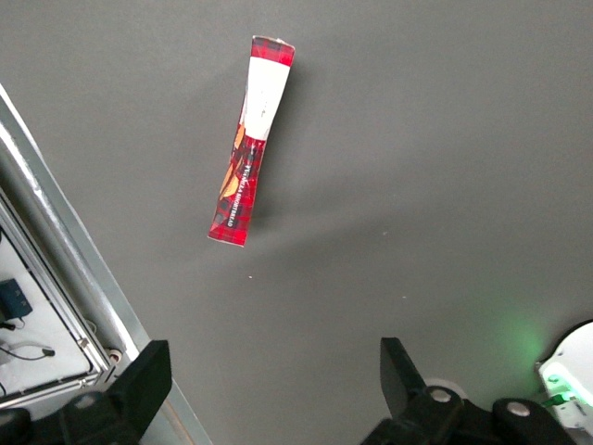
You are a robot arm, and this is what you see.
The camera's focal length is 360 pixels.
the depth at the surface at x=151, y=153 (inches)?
18 inches
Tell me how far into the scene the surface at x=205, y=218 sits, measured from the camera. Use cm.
49 centimeters
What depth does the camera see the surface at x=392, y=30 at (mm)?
428 millimeters
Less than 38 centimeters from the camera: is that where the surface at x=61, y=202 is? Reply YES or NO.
NO
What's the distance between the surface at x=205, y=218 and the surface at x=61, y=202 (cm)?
19 centimeters
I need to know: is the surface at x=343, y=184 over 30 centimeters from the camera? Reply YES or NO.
YES
